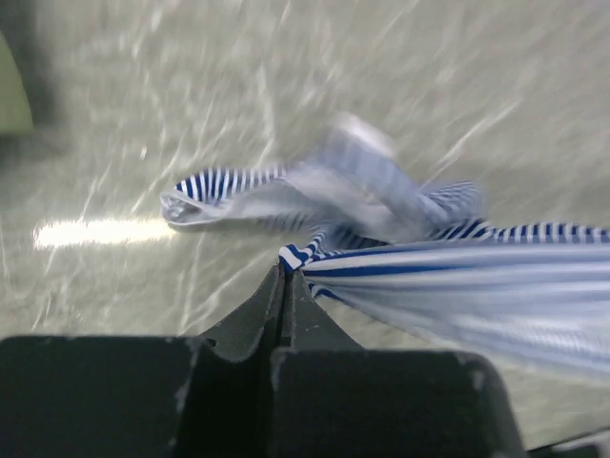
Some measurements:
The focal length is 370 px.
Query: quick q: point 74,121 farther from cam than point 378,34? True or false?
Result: false
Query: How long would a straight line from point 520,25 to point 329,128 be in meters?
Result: approx. 0.379 m
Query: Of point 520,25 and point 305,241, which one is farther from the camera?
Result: point 520,25
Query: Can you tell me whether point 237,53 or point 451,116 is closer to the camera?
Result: point 237,53
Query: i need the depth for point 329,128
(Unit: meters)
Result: approx. 0.475 m
